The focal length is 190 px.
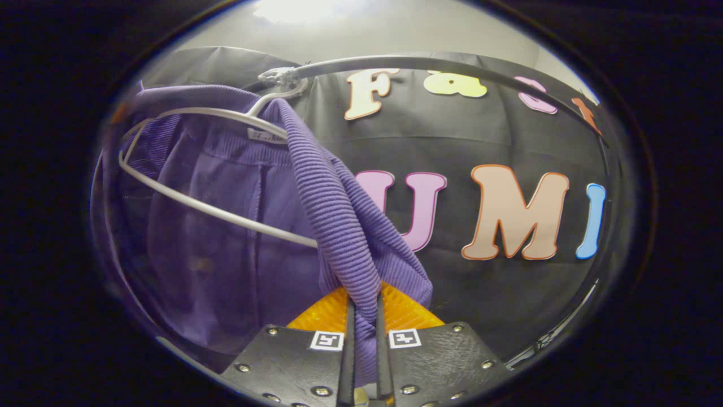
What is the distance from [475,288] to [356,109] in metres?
0.819

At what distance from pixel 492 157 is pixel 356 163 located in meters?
0.438

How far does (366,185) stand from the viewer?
0.580m

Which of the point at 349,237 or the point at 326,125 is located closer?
the point at 349,237

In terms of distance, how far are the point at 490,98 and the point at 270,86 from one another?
0.931 metres

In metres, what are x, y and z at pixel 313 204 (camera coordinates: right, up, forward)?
(-0.028, 0.002, 0.095)

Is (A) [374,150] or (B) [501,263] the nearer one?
(B) [501,263]

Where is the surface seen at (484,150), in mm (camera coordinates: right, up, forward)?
(339, 184, 396)

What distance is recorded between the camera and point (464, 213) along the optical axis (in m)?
0.424

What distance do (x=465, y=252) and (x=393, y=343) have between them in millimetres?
455

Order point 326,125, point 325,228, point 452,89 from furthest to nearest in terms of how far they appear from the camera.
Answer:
point 326,125
point 452,89
point 325,228

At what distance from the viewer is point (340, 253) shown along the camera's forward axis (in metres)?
0.097

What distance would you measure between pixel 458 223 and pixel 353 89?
749 millimetres

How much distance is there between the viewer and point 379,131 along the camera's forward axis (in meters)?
0.570

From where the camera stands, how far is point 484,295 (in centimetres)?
37.2

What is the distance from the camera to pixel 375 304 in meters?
0.096

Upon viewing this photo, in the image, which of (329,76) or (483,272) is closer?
(483,272)

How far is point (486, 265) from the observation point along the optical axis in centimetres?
38.9

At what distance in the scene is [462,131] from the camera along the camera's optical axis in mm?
433

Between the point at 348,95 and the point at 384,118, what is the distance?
0.893ft

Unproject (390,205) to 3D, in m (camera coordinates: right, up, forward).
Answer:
(0.079, 0.009, 0.539)

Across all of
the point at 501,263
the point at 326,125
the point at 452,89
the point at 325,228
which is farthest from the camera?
the point at 326,125

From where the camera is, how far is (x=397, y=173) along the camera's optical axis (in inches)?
20.71
